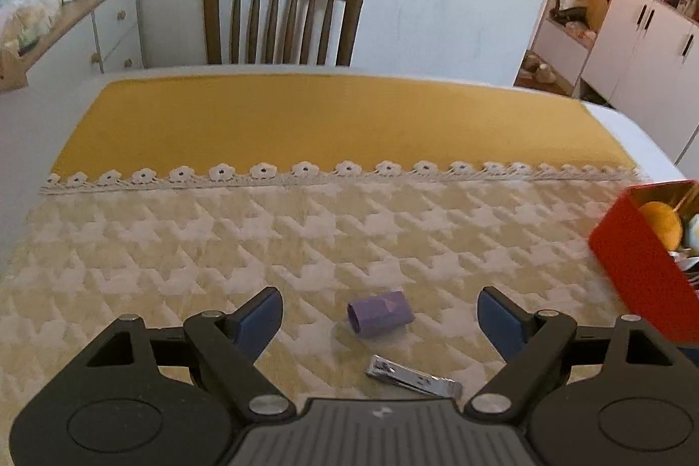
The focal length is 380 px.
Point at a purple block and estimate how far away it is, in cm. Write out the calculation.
Location: (372, 316)
Edge pixels: (349, 321), (409, 306)
Size in pixels = √((409 - 349)² + (321 - 306)²) = 62 px
Real size ≈ 3.7 cm
Distance from the camera = focal length × real size / size in pixels = 380 × 3.7 / 62 = 22.7 cm
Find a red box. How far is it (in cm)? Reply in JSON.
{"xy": [647, 279], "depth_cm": 24.0}
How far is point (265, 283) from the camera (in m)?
0.228
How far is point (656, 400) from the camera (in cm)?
4.8
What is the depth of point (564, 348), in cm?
8.0
